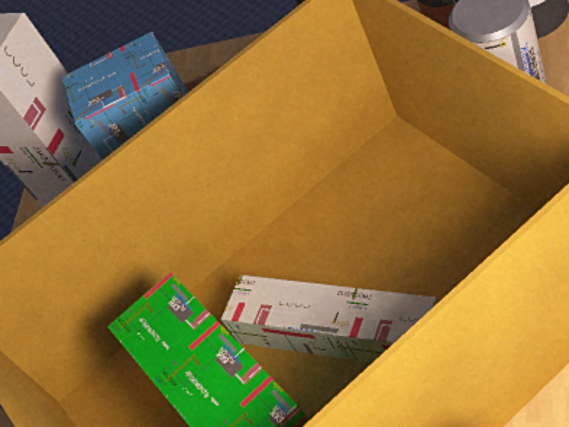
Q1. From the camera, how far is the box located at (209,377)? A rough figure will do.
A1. 70cm

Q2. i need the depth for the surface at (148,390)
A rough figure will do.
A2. 84cm

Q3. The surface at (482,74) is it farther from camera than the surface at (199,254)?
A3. no

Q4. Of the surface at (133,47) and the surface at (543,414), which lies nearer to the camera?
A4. the surface at (543,414)

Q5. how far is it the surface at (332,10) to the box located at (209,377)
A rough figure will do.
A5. 32cm

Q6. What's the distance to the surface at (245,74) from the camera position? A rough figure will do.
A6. 80cm

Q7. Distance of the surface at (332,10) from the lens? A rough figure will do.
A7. 82cm

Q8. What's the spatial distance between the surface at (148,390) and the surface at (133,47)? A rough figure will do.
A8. 29cm

